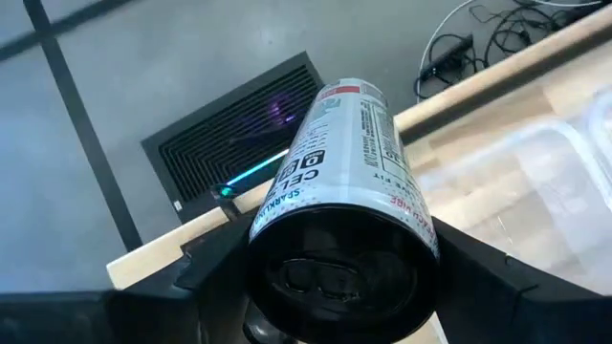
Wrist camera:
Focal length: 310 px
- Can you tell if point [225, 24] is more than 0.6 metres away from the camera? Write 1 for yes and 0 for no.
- 1
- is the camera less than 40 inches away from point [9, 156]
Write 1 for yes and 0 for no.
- 0
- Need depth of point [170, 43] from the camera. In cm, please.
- 137.1 centimetres
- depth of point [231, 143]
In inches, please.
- 29.8 inches
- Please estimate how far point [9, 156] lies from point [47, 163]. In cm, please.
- 18.4 centimetres
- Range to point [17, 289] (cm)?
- 133.3 centimetres
